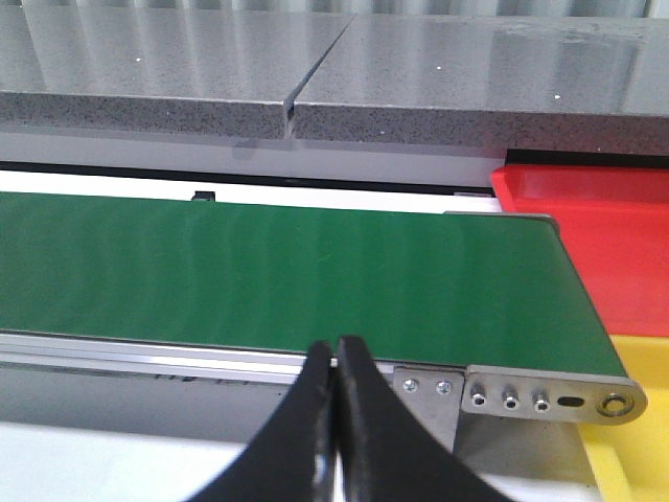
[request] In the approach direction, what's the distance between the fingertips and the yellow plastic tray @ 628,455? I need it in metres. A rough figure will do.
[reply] 0.13
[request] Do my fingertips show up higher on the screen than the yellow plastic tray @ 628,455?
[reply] yes
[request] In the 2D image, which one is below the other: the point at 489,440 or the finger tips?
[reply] the point at 489,440
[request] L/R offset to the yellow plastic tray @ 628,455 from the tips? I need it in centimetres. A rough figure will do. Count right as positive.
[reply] 16
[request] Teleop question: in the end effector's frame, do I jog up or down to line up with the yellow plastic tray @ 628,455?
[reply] down
